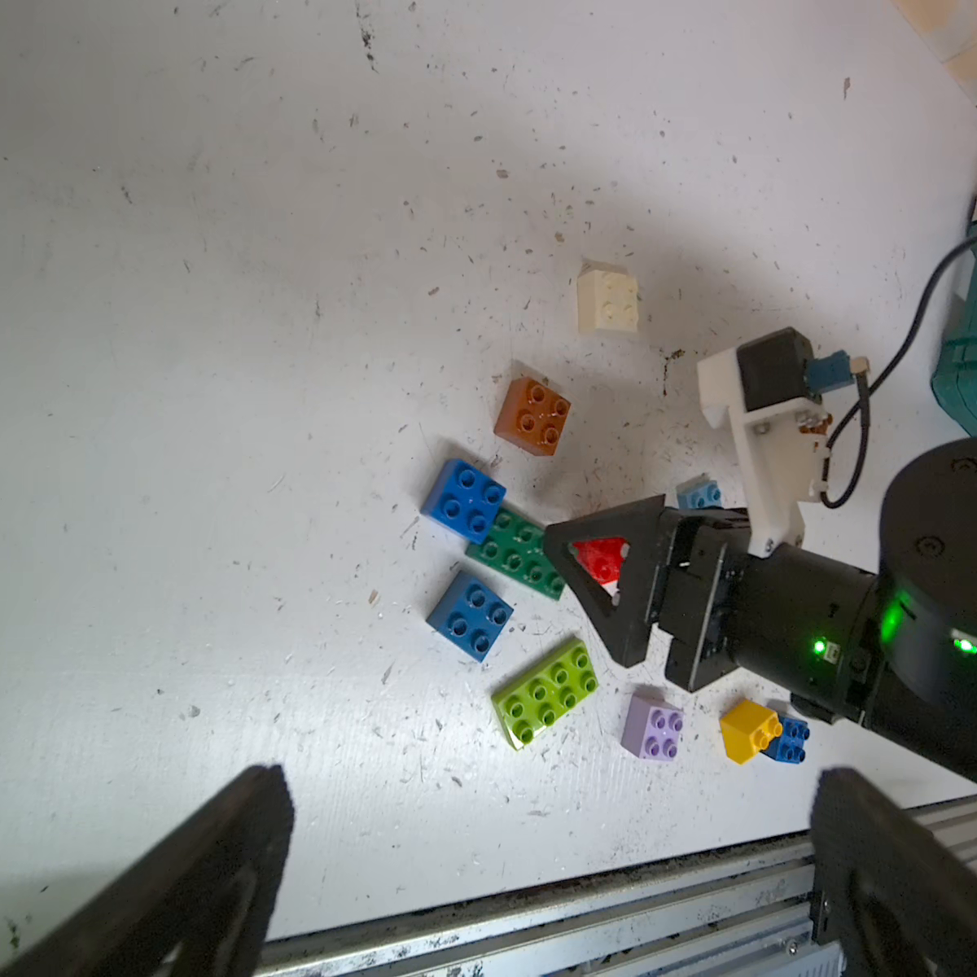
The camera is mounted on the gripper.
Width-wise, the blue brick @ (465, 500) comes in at 4 centimetres.
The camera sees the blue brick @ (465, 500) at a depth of 28 centimetres.
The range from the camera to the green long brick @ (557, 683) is 32 centimetres.
